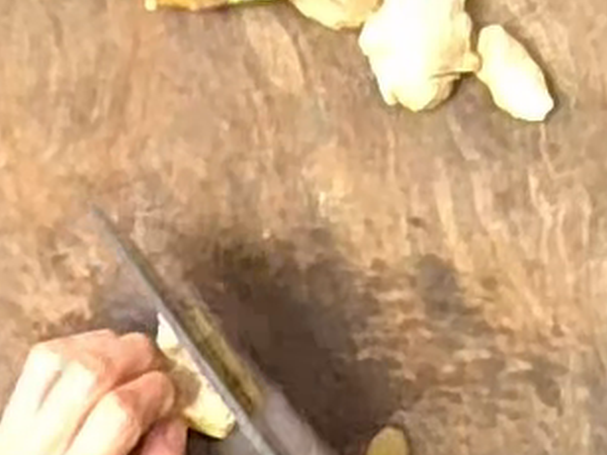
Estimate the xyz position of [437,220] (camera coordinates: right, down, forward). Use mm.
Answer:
(57, -3, 494)

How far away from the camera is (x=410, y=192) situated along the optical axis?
49.6 cm

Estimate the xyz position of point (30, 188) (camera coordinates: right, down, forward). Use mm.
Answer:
(-113, -16, 500)

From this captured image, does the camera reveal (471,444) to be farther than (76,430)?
Yes

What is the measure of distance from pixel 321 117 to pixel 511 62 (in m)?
0.084

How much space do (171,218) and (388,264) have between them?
0.093m

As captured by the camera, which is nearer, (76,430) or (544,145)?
(76,430)

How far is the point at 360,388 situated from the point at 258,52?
14.9cm

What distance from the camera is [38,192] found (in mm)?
500

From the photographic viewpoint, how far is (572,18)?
19.60 inches

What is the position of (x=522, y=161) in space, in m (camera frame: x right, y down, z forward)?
(0.094, -0.028, 0.495)

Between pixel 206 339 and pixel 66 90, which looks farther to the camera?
pixel 66 90

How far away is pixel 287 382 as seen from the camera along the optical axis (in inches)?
19.46

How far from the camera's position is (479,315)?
1.610 feet

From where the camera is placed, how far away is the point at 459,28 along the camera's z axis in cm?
46.9

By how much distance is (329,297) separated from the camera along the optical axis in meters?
0.495

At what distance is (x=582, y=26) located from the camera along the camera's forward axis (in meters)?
0.497

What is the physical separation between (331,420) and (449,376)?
0.172 ft

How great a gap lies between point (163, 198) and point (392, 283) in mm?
103

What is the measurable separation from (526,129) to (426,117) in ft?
0.143

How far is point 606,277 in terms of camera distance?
48.9cm
